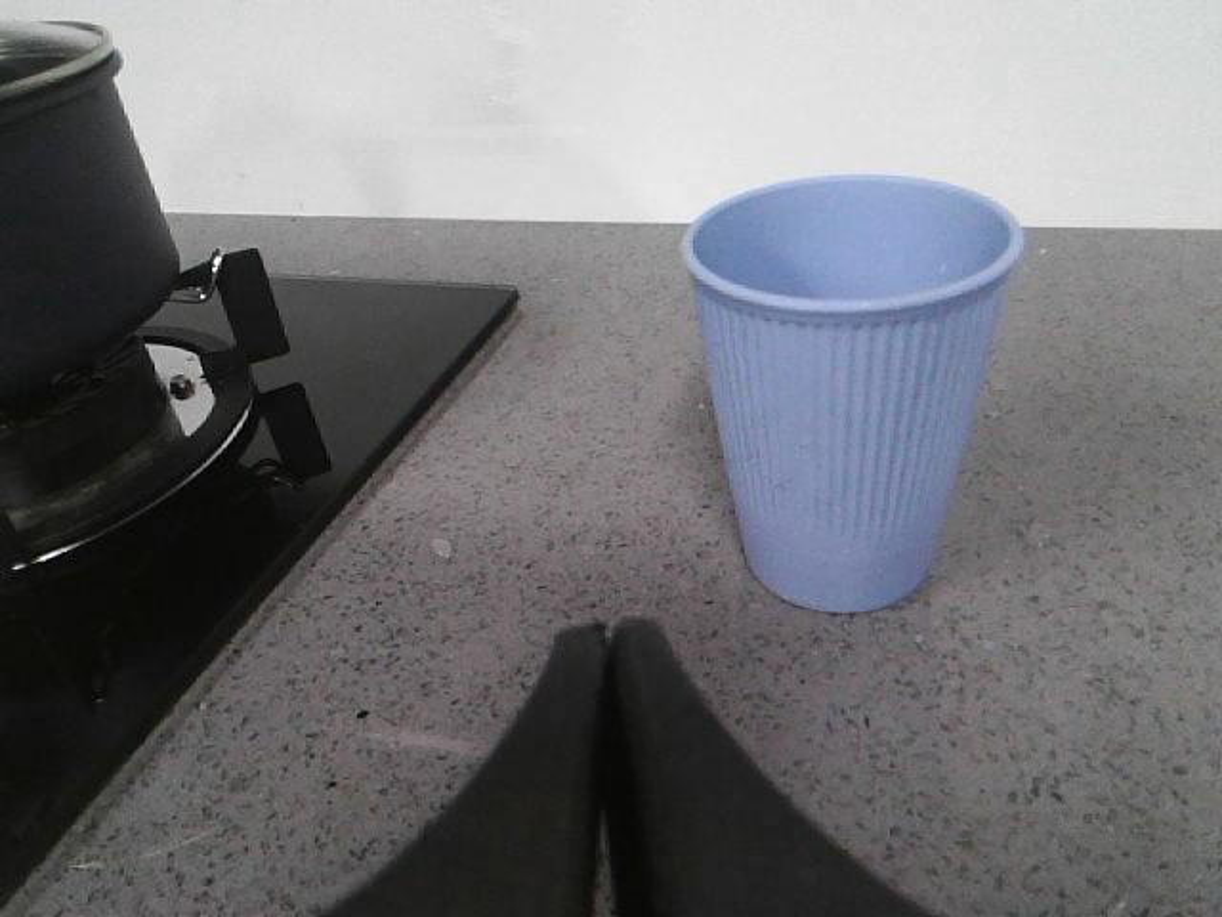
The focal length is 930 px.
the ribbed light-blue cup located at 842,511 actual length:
119 mm
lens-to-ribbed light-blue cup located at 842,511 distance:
240 mm
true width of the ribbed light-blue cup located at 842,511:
69 mm
